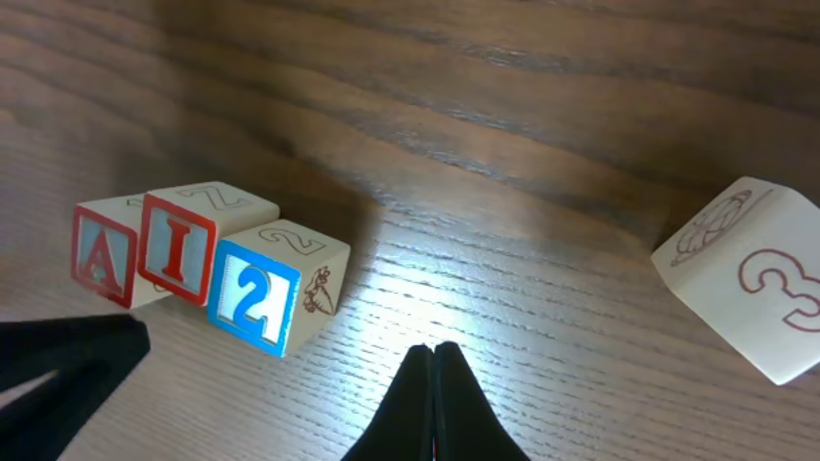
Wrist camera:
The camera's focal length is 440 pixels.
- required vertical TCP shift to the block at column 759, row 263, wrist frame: up 0.026 metres
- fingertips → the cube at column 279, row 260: 0.055 metres
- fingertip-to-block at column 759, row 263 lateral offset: right 0.067 metres
